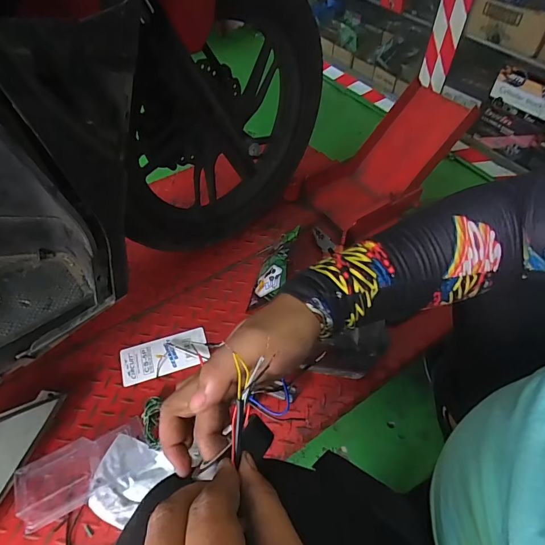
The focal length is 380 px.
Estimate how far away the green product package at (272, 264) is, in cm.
70.8
